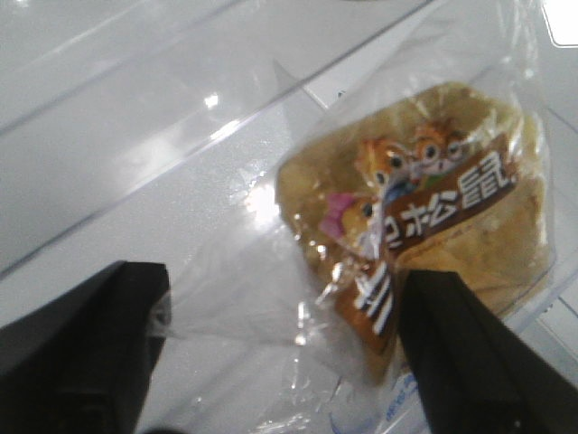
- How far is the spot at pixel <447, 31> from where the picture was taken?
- Approximately 36.0 cm.
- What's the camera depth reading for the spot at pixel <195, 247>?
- Approximately 28.8 cm.
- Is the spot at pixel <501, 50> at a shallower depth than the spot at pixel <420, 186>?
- No.
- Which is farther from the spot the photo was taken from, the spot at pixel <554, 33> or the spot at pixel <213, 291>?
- The spot at pixel <554, 33>.
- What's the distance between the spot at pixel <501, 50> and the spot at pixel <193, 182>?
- Approximately 26.1 cm.
